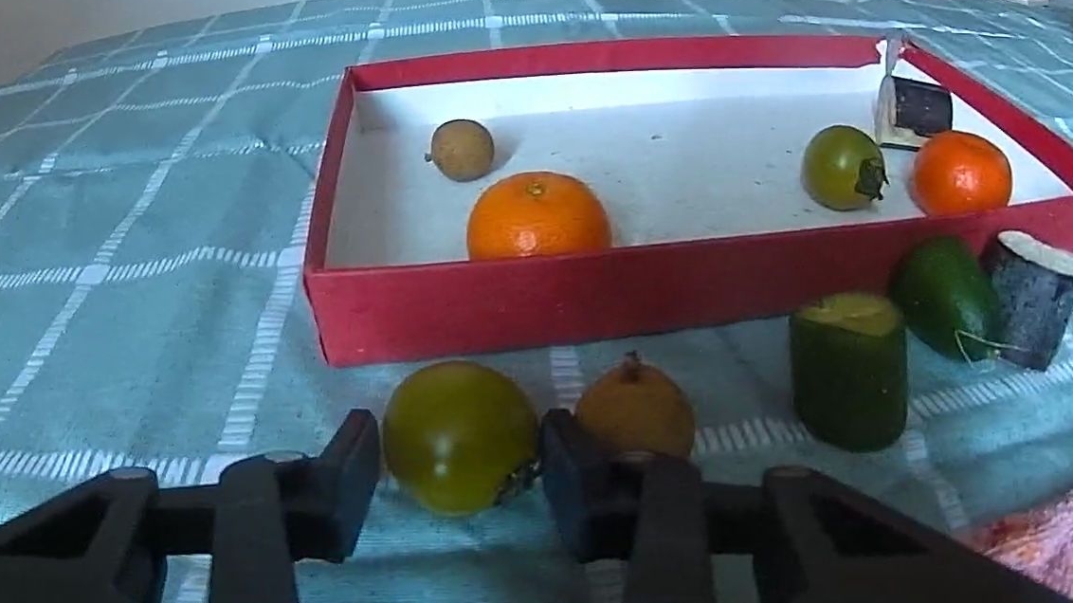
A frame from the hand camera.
Prompt: Would the small brown fruit at (463, 148) make it through a 1 cm-wide passage?
Response: no

Prompt: Tell me if the green tomato at (458, 426) is wider than 7 cm.
Response: no

Prompt: distance camera the green tomato at (458, 426)
Response: 14.3 cm

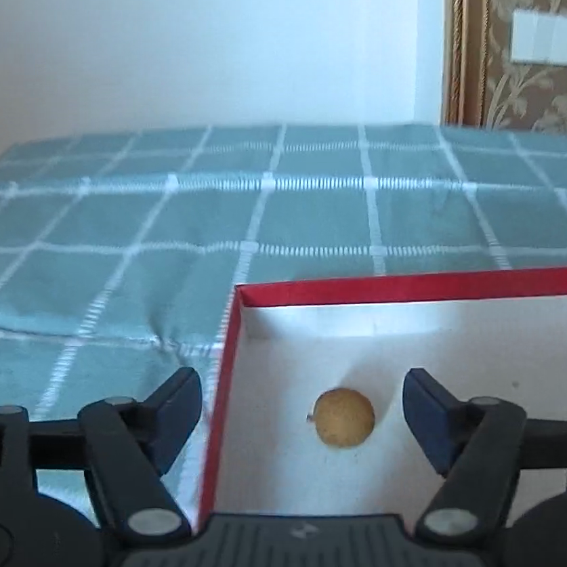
Prompt: Would the brown round fruit at (341, 417) make it through a 1 cm-wide passage?
Response: no

Prompt: distance camera the brown round fruit at (341, 417)
Response: 20.2 cm

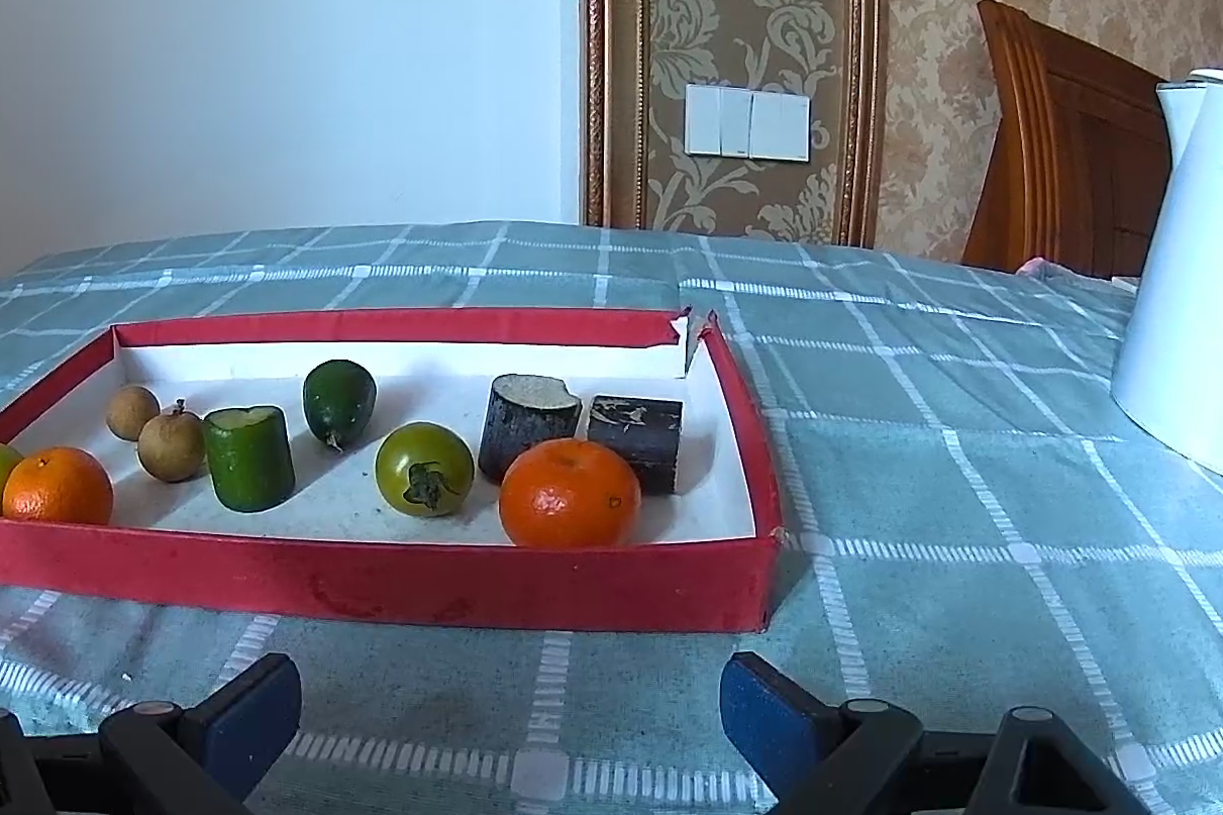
Prompt: Would the green oval fruit at (420, 470) make it through a 6 cm-wide passage?
Response: yes

Prompt: distance camera the red tray
Response: 21.0 cm

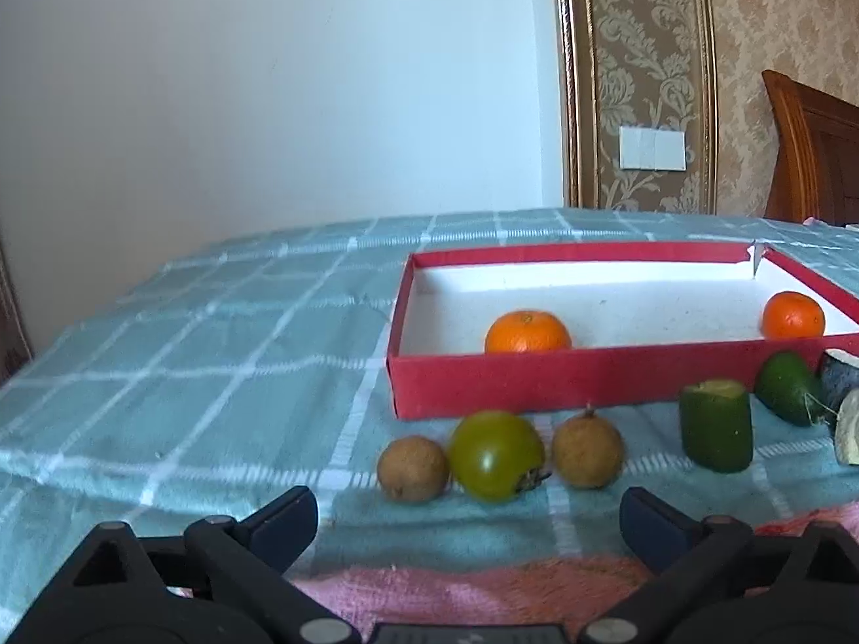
Prompt: distance camera the orange at (520, 329)
Response: 23.3 cm

